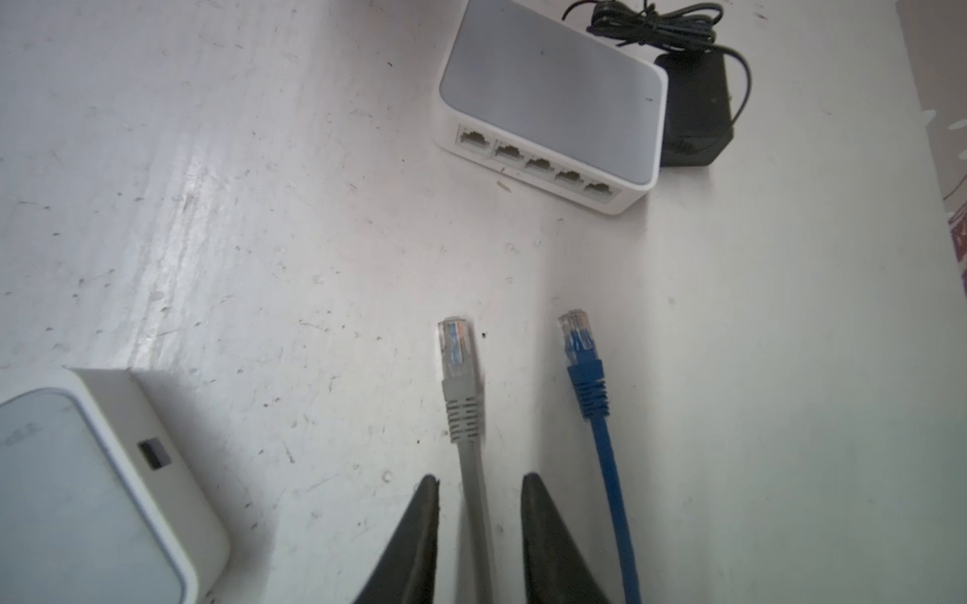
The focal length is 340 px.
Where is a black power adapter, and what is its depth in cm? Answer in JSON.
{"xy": [693, 115], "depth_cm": 17.2}
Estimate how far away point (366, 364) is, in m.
0.129
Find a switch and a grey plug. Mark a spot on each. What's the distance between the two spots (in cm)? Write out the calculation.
Switch: at (549, 98), depth ≈ 14.8 cm
Grey plug: at (458, 360), depth ≈ 14.0 cm
Offset across the image ≈ 11.2 cm
Depth offset = 14.8 − 14.0 = 0.8 cm
Distance = √(offset across the image² + depth offset²) = √(11.2² + 0.8²) = 11.2 cm
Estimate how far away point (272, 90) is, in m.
0.137
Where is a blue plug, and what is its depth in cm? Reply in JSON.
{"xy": [579, 339], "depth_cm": 15.3}
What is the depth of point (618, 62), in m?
0.162
